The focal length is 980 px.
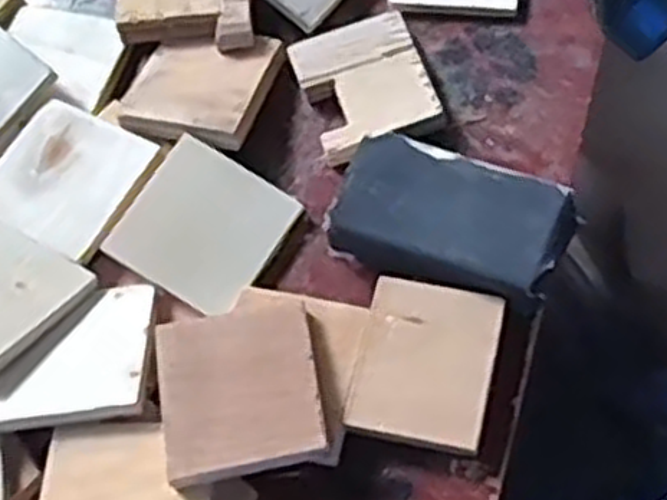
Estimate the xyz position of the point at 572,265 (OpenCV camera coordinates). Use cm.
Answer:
(25.7, 1.7, 103.2)

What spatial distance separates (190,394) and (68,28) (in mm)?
306

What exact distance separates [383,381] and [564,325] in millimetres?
611

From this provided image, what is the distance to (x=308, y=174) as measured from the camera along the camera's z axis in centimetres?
64.0

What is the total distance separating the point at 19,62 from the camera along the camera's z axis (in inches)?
26.33

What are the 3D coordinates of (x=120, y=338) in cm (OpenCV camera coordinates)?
(-12.1, 5.0, 58.3)

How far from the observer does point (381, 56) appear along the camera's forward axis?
64.4 cm

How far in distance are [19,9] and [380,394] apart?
1.283ft

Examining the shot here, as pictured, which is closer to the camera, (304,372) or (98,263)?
(304,372)

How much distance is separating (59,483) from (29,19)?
0.34 metres

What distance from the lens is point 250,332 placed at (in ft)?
1.85

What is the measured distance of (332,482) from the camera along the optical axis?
1.838ft

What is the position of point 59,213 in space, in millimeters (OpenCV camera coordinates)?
(-168, -23, 627)

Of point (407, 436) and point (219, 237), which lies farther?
point (219, 237)

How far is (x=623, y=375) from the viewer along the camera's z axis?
1.10 meters

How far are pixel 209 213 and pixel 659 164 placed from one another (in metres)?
0.41

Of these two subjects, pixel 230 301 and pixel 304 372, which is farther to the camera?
pixel 230 301

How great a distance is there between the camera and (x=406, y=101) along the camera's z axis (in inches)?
24.63

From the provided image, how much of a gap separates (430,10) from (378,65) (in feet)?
0.21

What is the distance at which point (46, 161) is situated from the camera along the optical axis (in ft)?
2.10

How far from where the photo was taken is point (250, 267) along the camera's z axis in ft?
2.00
